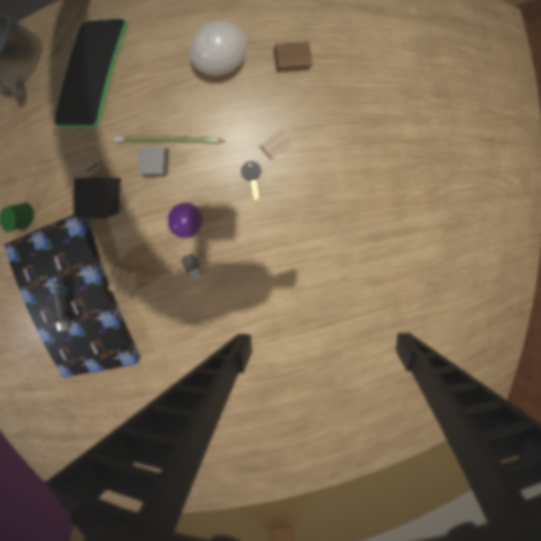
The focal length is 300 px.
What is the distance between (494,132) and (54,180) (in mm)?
683

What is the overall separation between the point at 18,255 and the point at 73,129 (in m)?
0.187

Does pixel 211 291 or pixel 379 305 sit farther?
pixel 379 305

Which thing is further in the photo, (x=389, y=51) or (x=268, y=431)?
(x=268, y=431)

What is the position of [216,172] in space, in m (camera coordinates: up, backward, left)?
(0.119, -0.348, 0.068)

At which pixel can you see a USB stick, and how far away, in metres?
[191,266], 0.373 metres

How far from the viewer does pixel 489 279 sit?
0.456 m

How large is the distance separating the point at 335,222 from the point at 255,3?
323mm

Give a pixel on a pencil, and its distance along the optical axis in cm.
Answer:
(169, 139), 32.2 cm

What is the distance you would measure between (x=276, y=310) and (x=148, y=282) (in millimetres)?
180

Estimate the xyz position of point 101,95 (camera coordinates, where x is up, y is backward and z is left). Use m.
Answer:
(0.213, -0.289, 0.219)

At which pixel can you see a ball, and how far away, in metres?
(184, 220), 0.321 metres

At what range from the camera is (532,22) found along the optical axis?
27.2cm

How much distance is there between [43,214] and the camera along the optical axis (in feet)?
1.082

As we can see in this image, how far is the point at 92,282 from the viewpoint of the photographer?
348mm

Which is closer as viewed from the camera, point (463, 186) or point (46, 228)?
point (46, 228)

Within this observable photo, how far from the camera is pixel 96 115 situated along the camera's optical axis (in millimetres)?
296

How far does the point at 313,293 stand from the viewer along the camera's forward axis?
41.4cm

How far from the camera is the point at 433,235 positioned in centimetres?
41.1

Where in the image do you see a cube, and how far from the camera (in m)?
[153, 161], 0.306 m

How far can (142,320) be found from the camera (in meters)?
0.394

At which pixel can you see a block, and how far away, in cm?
(276, 143), 33.1 cm

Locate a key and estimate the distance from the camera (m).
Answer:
(252,173), 0.351 m
